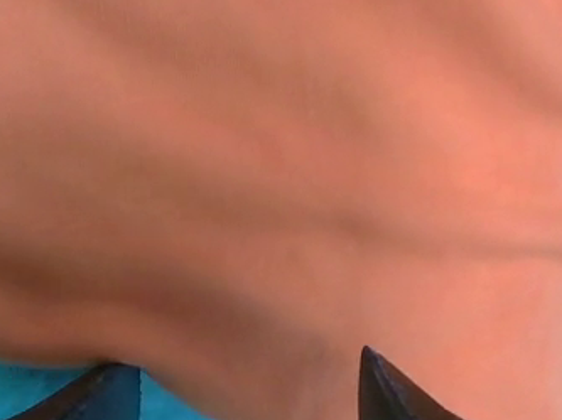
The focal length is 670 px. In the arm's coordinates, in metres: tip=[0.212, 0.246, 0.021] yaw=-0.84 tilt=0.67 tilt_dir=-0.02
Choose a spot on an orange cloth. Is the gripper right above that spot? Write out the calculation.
Orange cloth: at (218, 139)
Spot straight below the gripper: (217, 341)
Offset right in the picture ≈ 0.002 m
Offset up in the picture ≈ 0.050 m
Picture right, in the arm's axes = (cos(yaw), sin(yaw)) = (cos(-0.84), sin(-0.84)) = (0.667, -0.745)
Picture up, in the arm's axes = (-sin(yaw), cos(yaw)) = (0.745, 0.667)
Move = offset right × picture right + offset up × picture up = 0.002 × (0.667, -0.745) + 0.050 × (0.745, 0.667) = (0.039, 0.032) m
Goal = tip + move = (0.212, 0.246) + (0.039, 0.032) = (0.251, 0.278) m
Length of the move = √(0.039² + 0.032²) = 0.050 m
Lined up (within 0.02 m)? 0.050 ≥ 0.02, so no
